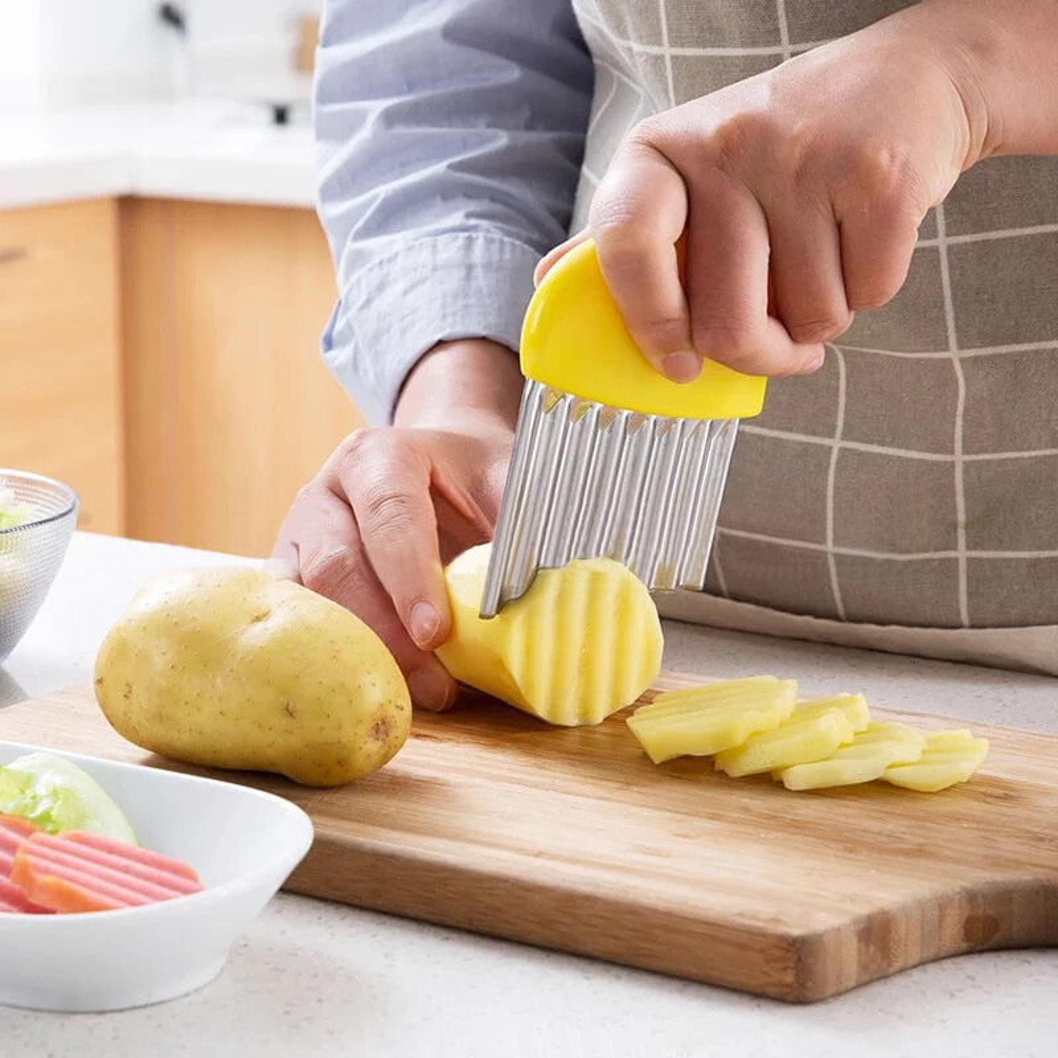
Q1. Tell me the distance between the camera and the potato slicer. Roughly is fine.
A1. 94 cm.

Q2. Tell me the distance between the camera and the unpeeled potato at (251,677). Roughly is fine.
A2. 88 cm.

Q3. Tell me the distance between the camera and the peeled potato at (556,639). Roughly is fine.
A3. 96 cm.

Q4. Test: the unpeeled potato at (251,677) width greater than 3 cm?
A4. Yes.

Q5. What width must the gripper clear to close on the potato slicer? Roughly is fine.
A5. 7 cm.

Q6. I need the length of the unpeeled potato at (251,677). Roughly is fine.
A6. 10 cm.

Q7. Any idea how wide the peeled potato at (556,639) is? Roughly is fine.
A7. 5 cm.

